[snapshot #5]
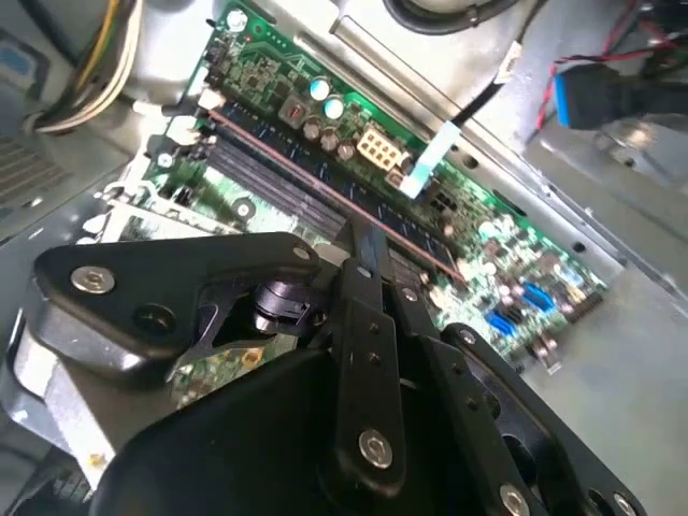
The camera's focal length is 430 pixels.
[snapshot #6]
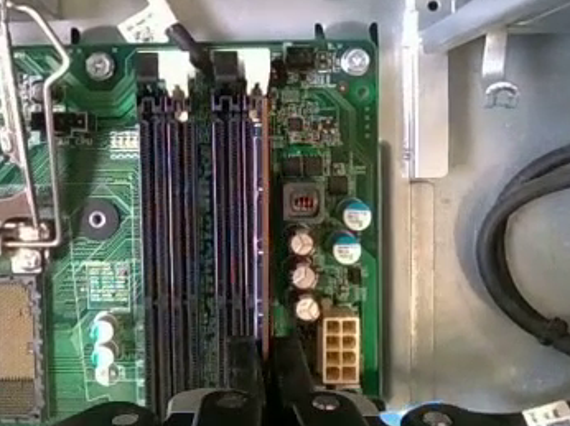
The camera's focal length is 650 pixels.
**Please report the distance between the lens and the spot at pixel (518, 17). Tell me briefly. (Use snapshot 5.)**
About 18.2 centimeters from the camera.

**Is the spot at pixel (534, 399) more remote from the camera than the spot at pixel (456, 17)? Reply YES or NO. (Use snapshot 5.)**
NO

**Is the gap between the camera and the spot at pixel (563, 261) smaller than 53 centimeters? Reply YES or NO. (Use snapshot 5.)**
YES

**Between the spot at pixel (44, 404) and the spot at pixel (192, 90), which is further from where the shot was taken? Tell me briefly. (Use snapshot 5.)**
Looks like the spot at pixel (192, 90).

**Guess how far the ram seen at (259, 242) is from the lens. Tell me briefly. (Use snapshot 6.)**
The camera is 17.2 centimeters from the ram seen at (259, 242).

